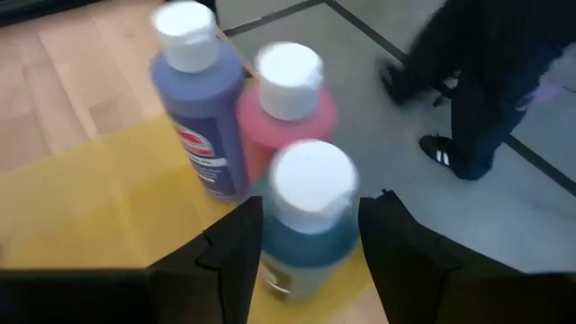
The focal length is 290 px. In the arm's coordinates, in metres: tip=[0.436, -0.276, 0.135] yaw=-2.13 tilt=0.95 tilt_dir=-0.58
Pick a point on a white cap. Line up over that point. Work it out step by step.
White cap: pixel (289, 63)
Spot straight below the gripper: (314, 209)
Offset right in the picture ≈ -0.010 m
Offset up in the picture ≈ 0.055 m
Picture right, in the arm's axes = (cos(yaw), sin(yaw)) = (cos(-2.13), sin(-2.13)) = (-0.531, -0.848)
Picture up, in the arm's axes = (-sin(yaw), cos(yaw)) = (0.848, -0.531)
Move = offset right · picture right + offset up · picture up = -0.010 · (-0.531, -0.848) + 0.055 · (0.848, -0.531) = (0.052, -0.021) m
Goal = tip + move = (0.436, -0.276) + (0.052, -0.021) = (0.488, -0.297) m
Distance to move = √(0.052² + (-0.021)²) = 0.056 m
Lined up before moving (within 0.02 m)? 0.056 ≥ 0.02, so no
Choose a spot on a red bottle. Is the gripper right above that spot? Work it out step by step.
Red bottle: pixel (286, 108)
Spot straight below the gripper: (314, 209)
Offset right in the picture ≈ -0.011 m
Offset up in the picture ≈ 0.044 m
Picture right, in the arm's axes = (cos(yaw), sin(yaw)) = (cos(-2.13), sin(-2.13)) = (-0.531, -0.848)
Picture up, in the arm's axes = (-sin(yaw), cos(yaw)) = (0.848, -0.531)
Move = offset right · picture right + offset up · picture up = -0.011 · (-0.531, -0.848) + 0.044 · (0.848, -0.531) = (0.043, -0.014) m
Goal = tip + move = (0.436, -0.276) + (0.043, -0.014) = (0.479, -0.290) m
Distance to move = √(0.043² + (-0.014)²) = 0.045 m
Lined up (within 0.02 m)? 0.045 ≥ 0.02, so no
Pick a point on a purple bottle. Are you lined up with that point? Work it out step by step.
Purple bottle: pixel (196, 70)
Spot straight below the gripper: (314, 209)
Offset right in the picture ≈ -0.056 m
Offset up in the picture ≈ 0.074 m
Picture right, in the arm's axes = (cos(yaw), sin(yaw)) = (cos(-2.13), sin(-2.13)) = (-0.531, -0.848)
Picture up, in the arm's axes = (-sin(yaw), cos(yaw)) = (0.848, -0.531)
Move = offset right · picture right + offset up · picture up = -0.056 · (-0.531, -0.848) + 0.074 · (0.848, -0.531) = (0.092, 0.008) m
Goal = tip + move = (0.436, -0.276) + (0.092, 0.008) = (0.528, -0.268) m
Distance to move = √(0.092² + 0.008²) = 0.092 m
Lined up (within 0.02 m)? 0.092 ≥ 0.02, so no
